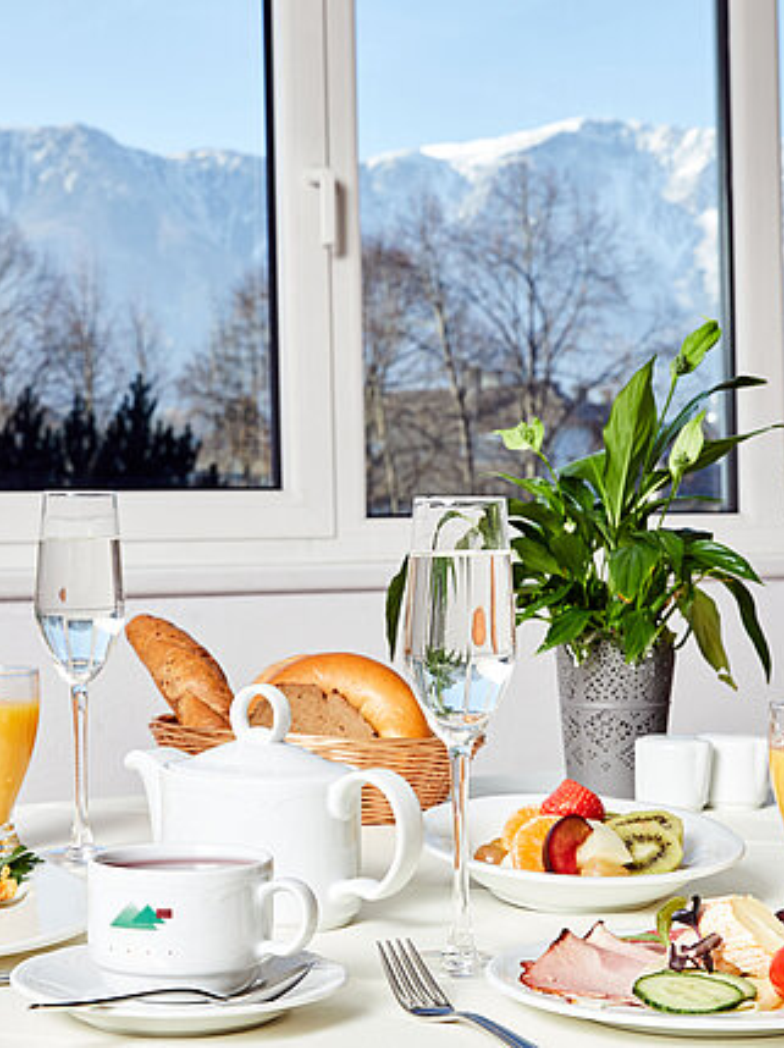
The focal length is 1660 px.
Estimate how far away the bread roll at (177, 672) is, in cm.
153.4
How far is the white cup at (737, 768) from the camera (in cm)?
153.8
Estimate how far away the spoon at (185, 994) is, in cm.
82.0
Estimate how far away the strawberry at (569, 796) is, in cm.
114.0
